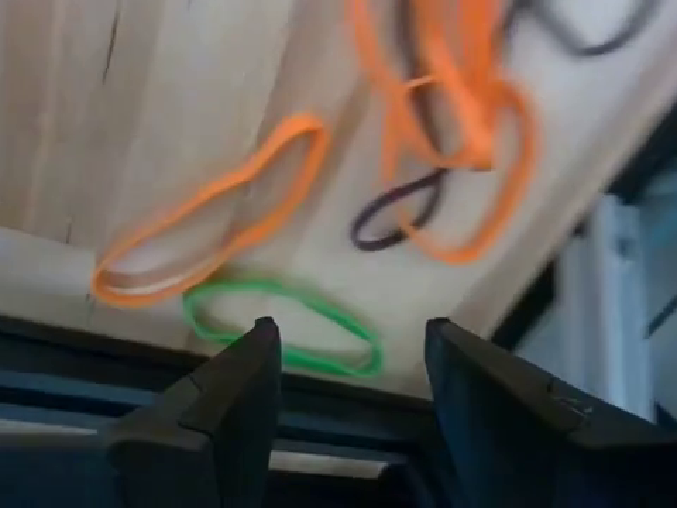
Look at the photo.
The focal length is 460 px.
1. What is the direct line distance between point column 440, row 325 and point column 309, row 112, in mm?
Measured in 3D, the distance from point column 440, row 325 to point column 309, row 112 is 69 mm.
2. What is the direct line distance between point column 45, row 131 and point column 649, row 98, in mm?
Measured in 3D, the distance from point column 45, row 131 to point column 649, row 98 is 189 mm.
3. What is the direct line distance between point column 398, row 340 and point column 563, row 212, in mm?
Measured in 3D, the distance from point column 398, row 340 to point column 563, row 212 is 80 mm.
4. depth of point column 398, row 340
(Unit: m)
The distance from the camera to point column 398, row 340 is 0.189 m.
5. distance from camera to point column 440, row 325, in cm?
The estimated depth of point column 440, row 325 from the camera is 10.3 cm.
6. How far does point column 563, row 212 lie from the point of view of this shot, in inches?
Relative to the camera, point column 563, row 212 sits at a depth of 7.0 in.
